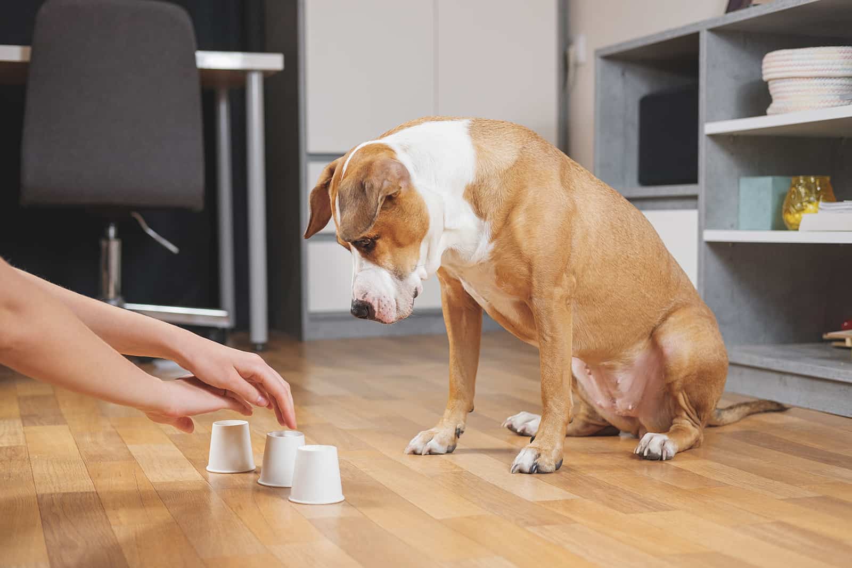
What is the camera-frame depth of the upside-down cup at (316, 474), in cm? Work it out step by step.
Edges: (316, 444), (316, 505)
Physical span across the view ≈ 9.2 cm
Span in pixels = 505 - 444 = 61 px
Focal length ≈ 940 px
Depth = focal length × physical span / span in pixels = 940 × 9.2 / 61 = 141.8 cm
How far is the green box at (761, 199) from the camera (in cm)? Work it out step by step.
Edges: (764, 175), (764, 230)
Physical span across the view ≈ 16.1 cm
Span in pixels = 230 - 175 = 55 px
Depth = focal length × physical span / span in pixels = 940 × 16.1 / 55 = 275.2 cm
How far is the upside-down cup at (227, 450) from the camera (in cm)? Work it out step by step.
Edges: (230, 419), (230, 473)
Physical span across the view ≈ 9.5 cm
Span in pixels = 473 - 419 = 54 px
Depth = focal length × physical span / span in pixels = 940 × 9.5 / 54 = 165.4 cm
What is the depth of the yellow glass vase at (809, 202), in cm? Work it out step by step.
Edges: (797, 175), (797, 230)
Physical span across the view ≈ 14.9 cm
Span in pixels = 230 - 175 = 55 px
Depth = focal length × physical span / span in pixels = 940 × 14.9 / 55 = 254.7 cm
